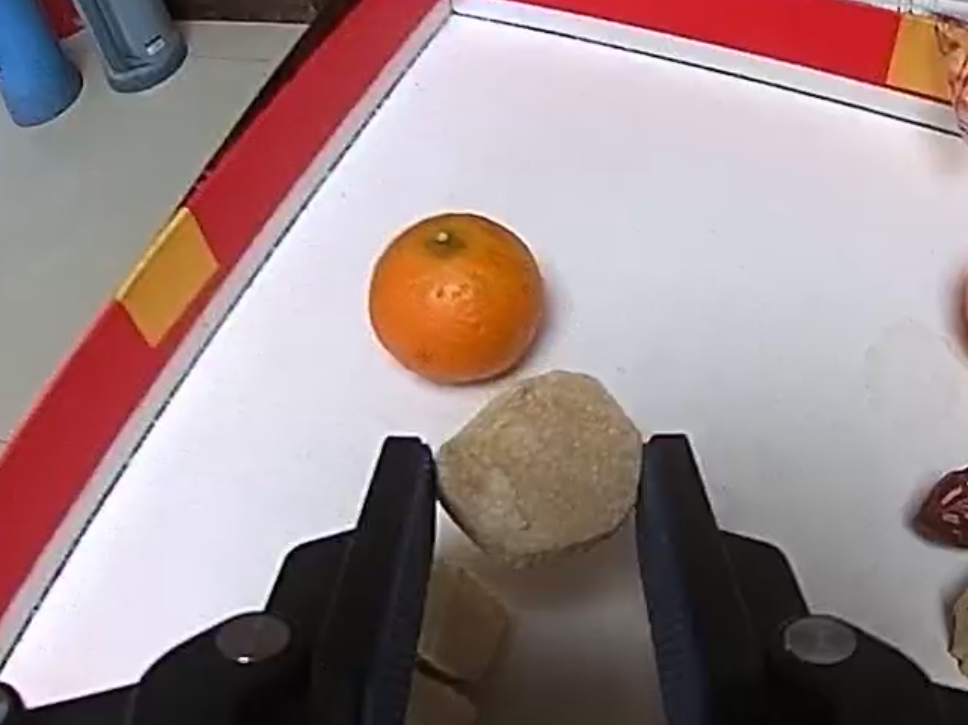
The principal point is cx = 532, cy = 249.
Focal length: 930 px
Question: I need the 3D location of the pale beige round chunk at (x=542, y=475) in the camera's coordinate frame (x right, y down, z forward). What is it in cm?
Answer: [0.2, 3.0, 11.4]

